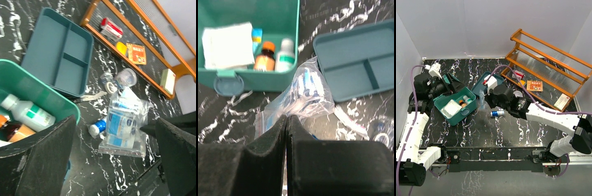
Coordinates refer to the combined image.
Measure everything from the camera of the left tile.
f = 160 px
<question>Is the bag @ (125, 122) beyond where the jaws end up after a 6 in advance along their pointing direction? Return JSON.</question>
<answer>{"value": false}</answer>
<question>sideways offset the bag @ (125, 122) vs gripper
Give it in inches. Return JSON. Count right as positive.</question>
<answer>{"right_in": 0.7}</answer>
